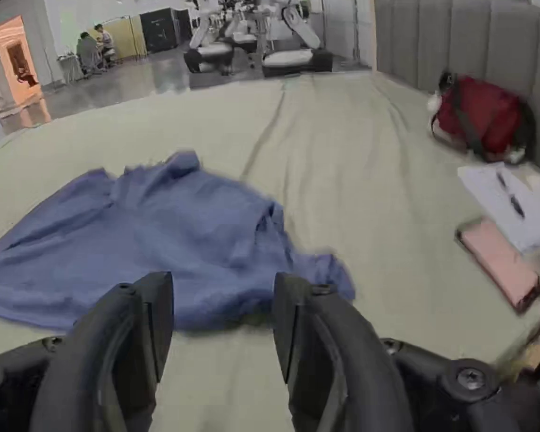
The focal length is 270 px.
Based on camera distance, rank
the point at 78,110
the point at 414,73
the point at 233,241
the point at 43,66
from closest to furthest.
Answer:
the point at 233,241 → the point at 414,73 → the point at 78,110 → the point at 43,66

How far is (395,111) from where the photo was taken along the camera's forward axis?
68.4 centimetres

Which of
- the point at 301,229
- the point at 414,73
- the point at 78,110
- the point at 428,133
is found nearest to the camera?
the point at 301,229

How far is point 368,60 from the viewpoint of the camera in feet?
8.934

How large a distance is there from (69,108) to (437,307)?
4469 millimetres

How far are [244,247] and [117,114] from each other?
89.4 centimetres

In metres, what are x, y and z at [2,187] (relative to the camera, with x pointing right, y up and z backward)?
(-0.742, 0.037, -0.491)

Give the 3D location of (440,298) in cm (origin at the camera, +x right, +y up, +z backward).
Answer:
(20.8, -10.8, -28.2)

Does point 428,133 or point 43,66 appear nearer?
point 428,133

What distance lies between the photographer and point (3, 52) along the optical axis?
3580 mm

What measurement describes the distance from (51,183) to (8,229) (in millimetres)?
176

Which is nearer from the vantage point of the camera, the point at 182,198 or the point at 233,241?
the point at 233,241

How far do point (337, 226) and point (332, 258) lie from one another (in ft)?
0.290

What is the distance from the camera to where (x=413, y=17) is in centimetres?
68.9

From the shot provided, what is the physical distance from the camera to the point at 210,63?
10.609 feet

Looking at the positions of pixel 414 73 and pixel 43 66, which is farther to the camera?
pixel 43 66

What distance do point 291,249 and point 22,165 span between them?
2.846 ft

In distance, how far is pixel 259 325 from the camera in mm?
279

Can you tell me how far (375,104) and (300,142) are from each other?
0.348 metres

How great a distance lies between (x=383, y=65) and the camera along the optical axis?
0.983 meters

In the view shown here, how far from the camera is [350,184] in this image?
454mm

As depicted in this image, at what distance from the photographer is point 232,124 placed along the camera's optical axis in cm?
67.9

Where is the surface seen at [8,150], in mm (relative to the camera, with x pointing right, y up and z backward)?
(-1068, 214, -714)
